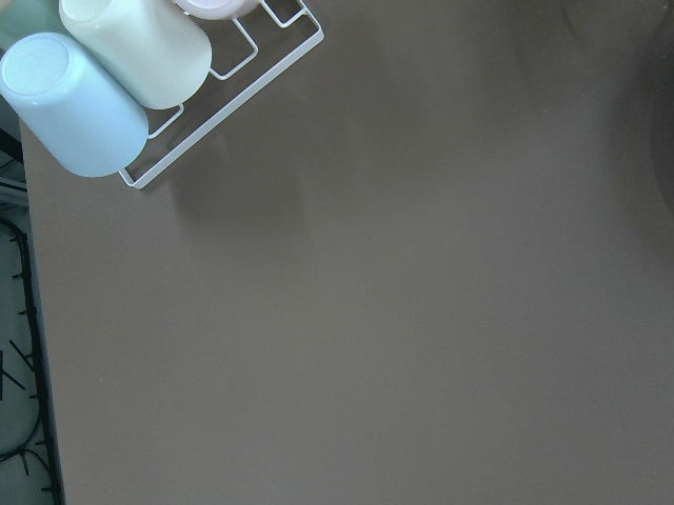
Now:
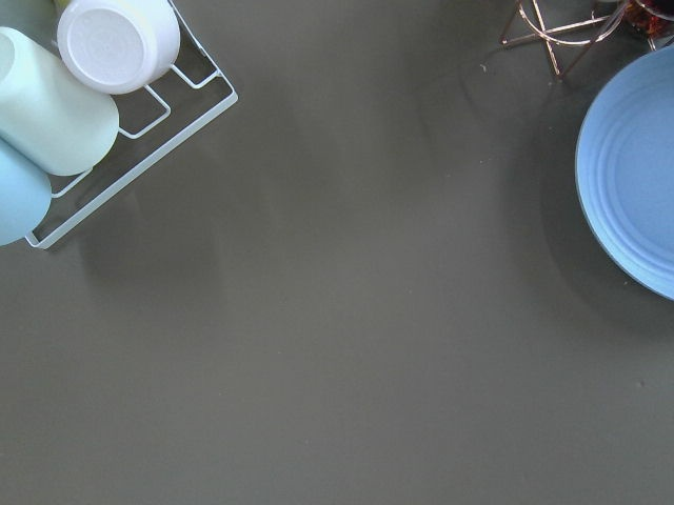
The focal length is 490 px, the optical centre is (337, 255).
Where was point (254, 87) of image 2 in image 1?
[340, 25]
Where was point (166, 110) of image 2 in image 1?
[254, 51]
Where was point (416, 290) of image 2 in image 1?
[507, 232]
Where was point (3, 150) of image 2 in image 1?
[106, 80]
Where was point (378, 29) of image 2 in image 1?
out of view
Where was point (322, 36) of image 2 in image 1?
out of view
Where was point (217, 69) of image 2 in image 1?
[303, 7]
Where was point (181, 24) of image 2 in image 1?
out of view
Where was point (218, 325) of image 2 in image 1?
[302, 264]
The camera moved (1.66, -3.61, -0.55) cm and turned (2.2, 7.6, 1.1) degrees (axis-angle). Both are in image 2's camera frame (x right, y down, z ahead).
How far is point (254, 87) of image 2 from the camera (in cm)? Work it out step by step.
In image 1: (340, 25)
Lens distortion: small
With the camera's turn undone = (340, 25) rotated by (-2.2, -7.6, -1.1) degrees = (271, 46)
Shift in y = 46 − 87 = -41 px
Pixels from centre = 46 − 255 = -209 px
Depth = (focal length × move down − pixels from centre × move ahead) ÷ shift = (490 × (-3.61) − (-209) × (-0.55)) ÷ (-41) = (-1768.9 − 114.95) ÷ (-41) = -1883.85 ÷ (-41) = 45.9 cm
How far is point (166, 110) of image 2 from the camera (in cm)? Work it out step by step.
In image 1: (254, 51)
Lens distortion: small
With the camera's turn undone = (254, 51) rotated by (-2.2, -7.6, -1.1) degrees = (183, 69)
Shift in y = 69 − 110 = -41 px
Pixels from centre = 69 − 255 = -186 px
Depth = (focal length × move down − pixels from centre × move ahead) ÷ shift = (490 × (-3.61) − (-186) × (-0.55)) ÷ (-41) = (-1768.9 − 102.3) ÷ (-41) = -1871.2 ÷ (-41) = 45.6 cm
